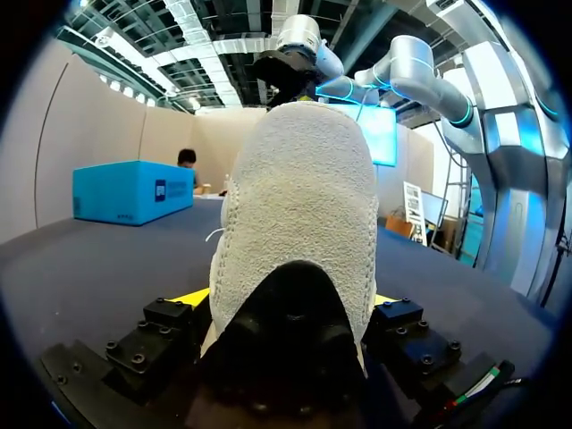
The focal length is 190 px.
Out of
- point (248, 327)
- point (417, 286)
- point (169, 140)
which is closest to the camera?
point (248, 327)

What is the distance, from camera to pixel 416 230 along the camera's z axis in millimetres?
1851

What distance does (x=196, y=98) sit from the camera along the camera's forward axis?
433.3 cm

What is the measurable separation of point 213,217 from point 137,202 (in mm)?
214

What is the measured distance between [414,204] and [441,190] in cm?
89.1

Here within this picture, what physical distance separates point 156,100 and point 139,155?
12.642 ft

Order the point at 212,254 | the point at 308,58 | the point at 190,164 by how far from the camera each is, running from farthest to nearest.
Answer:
the point at 190,164 → the point at 308,58 → the point at 212,254

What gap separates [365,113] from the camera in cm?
163.6

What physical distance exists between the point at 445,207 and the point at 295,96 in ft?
7.532

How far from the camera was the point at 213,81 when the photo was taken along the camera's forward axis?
362.9 cm

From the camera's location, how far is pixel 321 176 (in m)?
0.061

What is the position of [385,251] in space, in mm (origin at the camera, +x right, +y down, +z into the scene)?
(185, 60, 307)

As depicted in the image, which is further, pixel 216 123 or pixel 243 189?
pixel 216 123

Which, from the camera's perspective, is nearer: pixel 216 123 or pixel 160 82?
pixel 216 123

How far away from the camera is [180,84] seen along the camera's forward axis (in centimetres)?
371.8

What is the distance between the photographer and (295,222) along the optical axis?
0.197ft

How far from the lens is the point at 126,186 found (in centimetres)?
29.6

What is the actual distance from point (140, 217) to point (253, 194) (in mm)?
399

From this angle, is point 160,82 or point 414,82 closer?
point 414,82

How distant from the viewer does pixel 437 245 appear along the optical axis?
1775 mm

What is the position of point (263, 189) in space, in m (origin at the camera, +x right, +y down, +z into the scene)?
(-0.007, -0.010, 0.062)

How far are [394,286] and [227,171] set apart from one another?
245.7 cm

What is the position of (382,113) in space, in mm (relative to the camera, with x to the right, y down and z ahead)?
(1040, -1108, 1573)
